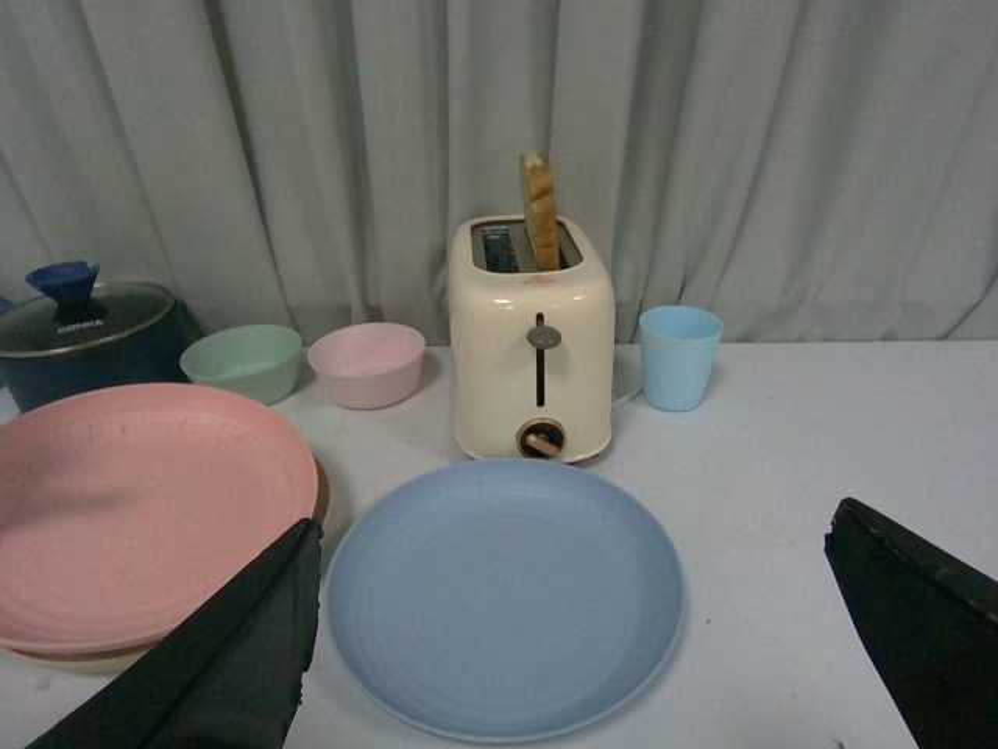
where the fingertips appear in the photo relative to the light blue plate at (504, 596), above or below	above
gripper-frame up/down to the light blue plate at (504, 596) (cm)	down: 25.4
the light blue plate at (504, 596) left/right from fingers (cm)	left: 0.6
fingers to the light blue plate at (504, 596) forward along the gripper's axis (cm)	20.5
